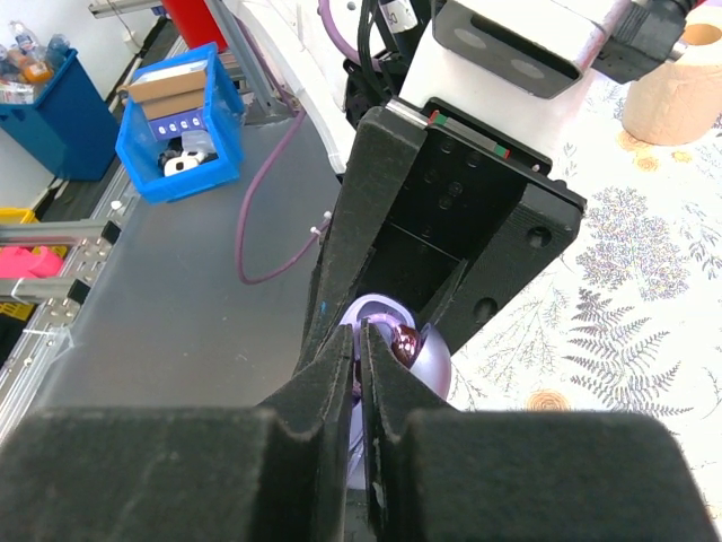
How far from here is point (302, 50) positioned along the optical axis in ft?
1.283

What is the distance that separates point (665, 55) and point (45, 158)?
2486 mm

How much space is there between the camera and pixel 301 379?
95mm

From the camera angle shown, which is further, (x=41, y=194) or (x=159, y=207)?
(x=41, y=194)

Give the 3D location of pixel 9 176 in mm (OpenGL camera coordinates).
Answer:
(-1550, 437, -1931)

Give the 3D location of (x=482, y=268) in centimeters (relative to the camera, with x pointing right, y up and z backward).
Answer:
(4.2, 0.3, -15.5)

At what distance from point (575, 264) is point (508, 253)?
14.94 inches

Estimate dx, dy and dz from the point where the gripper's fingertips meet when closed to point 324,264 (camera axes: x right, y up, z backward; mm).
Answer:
(-13, 23, -19)

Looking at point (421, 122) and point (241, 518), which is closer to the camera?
point (241, 518)

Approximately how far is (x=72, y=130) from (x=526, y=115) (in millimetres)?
2281

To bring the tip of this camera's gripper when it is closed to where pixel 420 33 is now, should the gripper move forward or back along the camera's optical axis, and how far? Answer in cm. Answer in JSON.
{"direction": "forward", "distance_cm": 5.3}

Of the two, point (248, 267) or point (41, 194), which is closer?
point (248, 267)

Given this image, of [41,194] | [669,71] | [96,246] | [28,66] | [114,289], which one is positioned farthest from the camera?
[41,194]

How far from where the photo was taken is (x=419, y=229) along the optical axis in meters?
0.183

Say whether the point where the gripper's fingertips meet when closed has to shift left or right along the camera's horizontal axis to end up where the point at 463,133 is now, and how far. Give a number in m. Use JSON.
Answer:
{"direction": "right", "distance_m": 0.035}

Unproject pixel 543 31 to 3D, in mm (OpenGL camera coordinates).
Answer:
(43, 58, -104)

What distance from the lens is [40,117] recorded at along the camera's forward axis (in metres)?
1.765

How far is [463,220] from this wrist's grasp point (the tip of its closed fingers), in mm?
60

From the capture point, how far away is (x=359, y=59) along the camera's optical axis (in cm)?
27.0

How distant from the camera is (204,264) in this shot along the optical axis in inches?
24.55

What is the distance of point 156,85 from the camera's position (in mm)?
679

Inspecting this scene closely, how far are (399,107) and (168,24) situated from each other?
3.289m

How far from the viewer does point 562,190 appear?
146 mm

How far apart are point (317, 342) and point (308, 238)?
1.447 ft

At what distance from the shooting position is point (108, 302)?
25.00 inches

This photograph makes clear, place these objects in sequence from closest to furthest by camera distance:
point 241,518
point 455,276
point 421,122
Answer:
point 241,518
point 421,122
point 455,276

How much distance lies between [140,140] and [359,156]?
0.655 m
